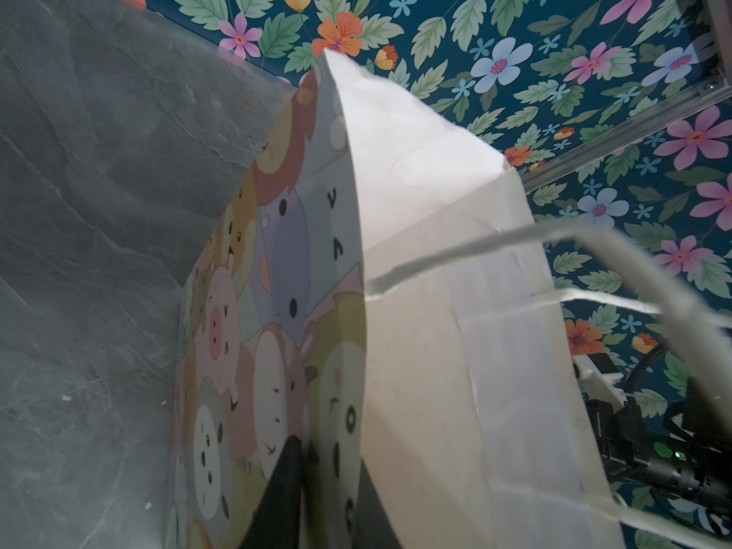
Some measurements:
### Is the camera more than 0.4 m away from the spot at (x=666, y=265)? Answer yes or no.
Yes

### Please identify which of the spot at (x=198, y=304) and the spot at (x=162, y=501) is nearest the camera.
spot at (x=198, y=304)

### Less than 0.3 m from the camera: is that where the spot at (x=315, y=49) is? Answer yes or no.
No

### Estimate depth: the spot at (x=58, y=356). Give it in m.
0.210

### How far away does the spot at (x=649, y=148) sit from the point where this was shot, in m?
0.684

### distance from camera to the spot at (x=1, y=241), in m?
0.204

### Measure the spot at (x=198, y=304) to the spot at (x=1, y=241), straight line. Give it in m.
0.178

